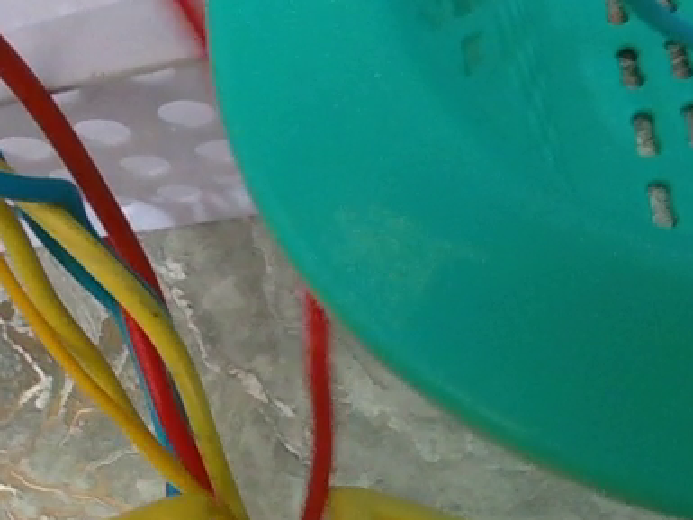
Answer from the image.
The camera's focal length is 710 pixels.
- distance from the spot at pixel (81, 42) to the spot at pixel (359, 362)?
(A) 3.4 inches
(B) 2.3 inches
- A
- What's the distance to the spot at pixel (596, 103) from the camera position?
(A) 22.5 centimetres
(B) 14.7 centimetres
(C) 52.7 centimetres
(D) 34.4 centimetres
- B
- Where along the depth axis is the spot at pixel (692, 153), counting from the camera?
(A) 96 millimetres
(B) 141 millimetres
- B
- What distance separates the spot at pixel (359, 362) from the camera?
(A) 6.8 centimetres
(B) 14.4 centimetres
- B
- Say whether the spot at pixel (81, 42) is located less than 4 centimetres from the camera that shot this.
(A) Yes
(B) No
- B
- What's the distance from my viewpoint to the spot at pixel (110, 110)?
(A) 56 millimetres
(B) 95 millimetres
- B
